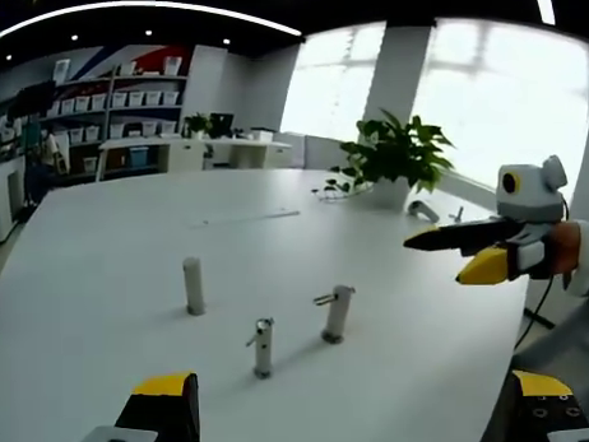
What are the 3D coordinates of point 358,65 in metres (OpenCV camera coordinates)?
(0.730, -2.085, 3.082)

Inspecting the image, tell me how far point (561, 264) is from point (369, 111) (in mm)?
3086

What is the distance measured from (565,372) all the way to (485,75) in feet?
9.047

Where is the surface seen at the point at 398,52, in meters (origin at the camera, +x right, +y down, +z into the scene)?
(1.060, -2.000, 2.522)

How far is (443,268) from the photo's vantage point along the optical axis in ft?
1.660

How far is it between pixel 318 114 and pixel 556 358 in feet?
12.933

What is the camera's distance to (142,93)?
3.960 meters

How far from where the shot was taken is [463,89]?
204.8cm

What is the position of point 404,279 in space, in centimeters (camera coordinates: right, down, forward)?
(19.2, 10.1, 43.6)

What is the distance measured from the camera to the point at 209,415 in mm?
172

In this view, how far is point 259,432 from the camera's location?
16.4cm

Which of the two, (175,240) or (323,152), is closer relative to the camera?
(175,240)

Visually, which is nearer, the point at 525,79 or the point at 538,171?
the point at 538,171

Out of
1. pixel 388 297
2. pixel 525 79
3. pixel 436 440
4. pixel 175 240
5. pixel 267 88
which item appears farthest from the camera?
pixel 267 88

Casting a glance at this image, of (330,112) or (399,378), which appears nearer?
(399,378)

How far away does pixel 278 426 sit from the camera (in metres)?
0.172

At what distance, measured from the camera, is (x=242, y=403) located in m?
0.190

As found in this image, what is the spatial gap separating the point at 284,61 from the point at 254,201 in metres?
4.523

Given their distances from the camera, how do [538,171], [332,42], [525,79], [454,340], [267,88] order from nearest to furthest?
[538,171] < [454,340] < [525,79] < [332,42] < [267,88]

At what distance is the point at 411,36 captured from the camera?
7.752ft

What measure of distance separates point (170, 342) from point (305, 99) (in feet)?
13.728

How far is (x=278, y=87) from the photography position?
174.02 inches

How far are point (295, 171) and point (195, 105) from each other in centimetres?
447.4
